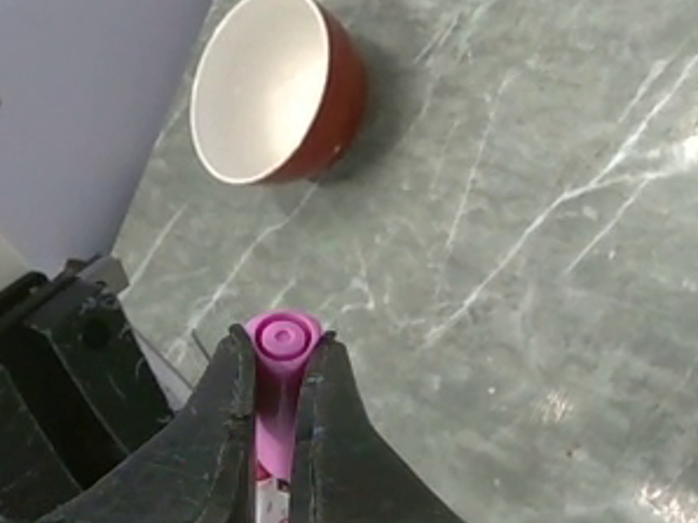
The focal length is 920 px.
camera-to-point 432,111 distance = 51.6 cm
depth reading for point 579,439 = 42.6 cm
Euclidean point 432,111–point 43,231 = 34.6 cm
point-to-point distance point 464,52–point 338,233 = 12.8 cm
